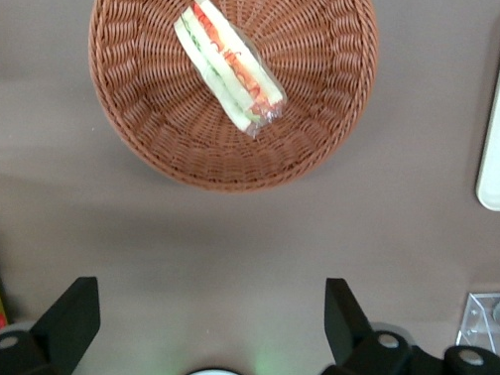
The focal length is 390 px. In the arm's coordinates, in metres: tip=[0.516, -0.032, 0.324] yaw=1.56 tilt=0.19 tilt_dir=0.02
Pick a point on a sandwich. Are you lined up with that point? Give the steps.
Sandwich: at (229, 65)
Where the gripper would land: (230, 109)
Offset right in the picture ≈ 0.002 m
Offset up in the picture ≈ 0.063 m
Picture right, in the arm's axes = (cos(yaw), sin(yaw)) = (cos(1.56), sin(1.56)) = (0.011, 1.000)
Picture up, in the arm's axes = (-sin(yaw), cos(yaw)) = (-1.000, 0.011)
Move = offset right × picture right + offset up × picture up = 0.002 × (0.011, 1.000) + 0.063 × (-1.000, 0.011) = (-0.063, 0.003) m
New position = tip + move = (0.516, -0.032) + (-0.063, 0.003) = (0.453, -0.029) m
Distance to move = √((-0.063)² + 0.003²) = 0.063 m
Lined up (within 0.02 m)? 0.063 ≥ 0.02, so no
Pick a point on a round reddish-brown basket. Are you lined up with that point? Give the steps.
Round reddish-brown basket: at (132, 106)
Where the gripper would land: (230, 109)
Offset right in the picture ≈ -0.108 m
Offset up in the picture ≈ 0.012 m
Picture right, in the arm's axes = (cos(yaw), sin(yaw)) = (cos(1.56), sin(1.56)) = (0.011, 1.000)
Picture up, in the arm's axes = (-sin(yaw), cos(yaw)) = (-1.000, 0.011)
Move = offset right × picture right + offset up × picture up = -0.108 × (0.011, 1.000) + 0.012 × (-1.000, 0.011) = (-0.013, -0.108) m
New position = tip + move = (0.516, -0.032) + (-0.013, -0.108) = (0.503, -0.140) m
Distance to move = √((-0.013)² + (-0.108)²) = 0.109 m
Lined up (within 0.02 m)? 0.109 ≥ 0.02, so no
